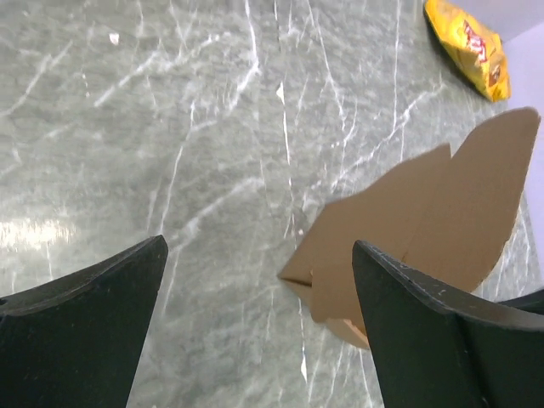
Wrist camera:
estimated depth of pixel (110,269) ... 10.1 cm
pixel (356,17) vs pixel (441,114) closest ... Pixel (356,17)
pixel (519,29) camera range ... 72.8 cm
